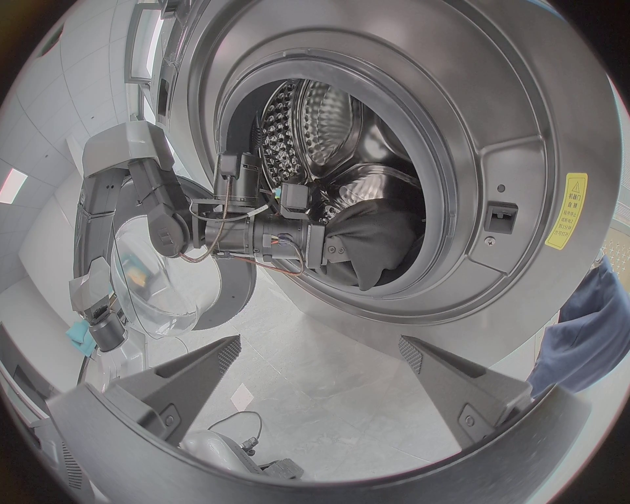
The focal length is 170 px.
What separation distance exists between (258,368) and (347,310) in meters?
0.471

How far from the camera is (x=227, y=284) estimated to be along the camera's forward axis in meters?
0.380

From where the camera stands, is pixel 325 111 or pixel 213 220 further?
pixel 325 111

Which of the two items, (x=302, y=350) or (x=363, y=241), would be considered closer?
(x=363, y=241)

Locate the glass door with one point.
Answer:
(150, 294)

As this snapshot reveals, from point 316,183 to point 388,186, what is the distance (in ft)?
0.748

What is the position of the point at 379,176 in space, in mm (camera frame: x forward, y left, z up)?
(398, -164, 192)

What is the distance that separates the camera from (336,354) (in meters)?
0.488

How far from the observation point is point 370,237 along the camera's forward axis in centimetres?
17.5

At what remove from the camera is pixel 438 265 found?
0.450ft

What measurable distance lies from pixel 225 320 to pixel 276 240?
1.302ft

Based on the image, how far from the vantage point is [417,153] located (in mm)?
88

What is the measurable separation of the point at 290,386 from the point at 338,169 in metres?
0.688

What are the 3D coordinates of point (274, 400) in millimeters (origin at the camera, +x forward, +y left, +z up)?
(432, 133, -484)

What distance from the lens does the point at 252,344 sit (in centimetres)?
63.5

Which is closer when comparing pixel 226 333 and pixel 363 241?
pixel 363 241

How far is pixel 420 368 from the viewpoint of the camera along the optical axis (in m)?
0.069

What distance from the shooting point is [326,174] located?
0.500 m
